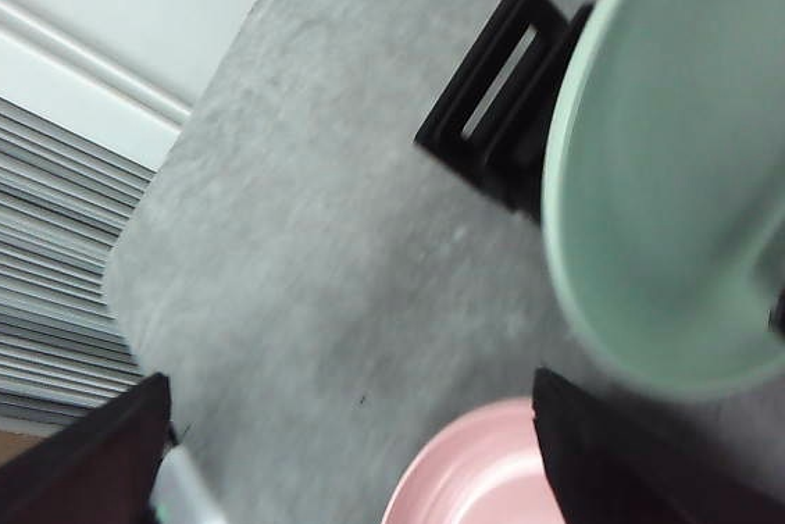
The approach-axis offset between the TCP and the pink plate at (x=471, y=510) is 17.4 centimetres.
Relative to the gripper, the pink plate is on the right.
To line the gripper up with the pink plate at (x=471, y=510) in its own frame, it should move 6.8 centimetres right and 20.0 centimetres down.
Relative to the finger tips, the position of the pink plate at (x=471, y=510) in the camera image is lower.
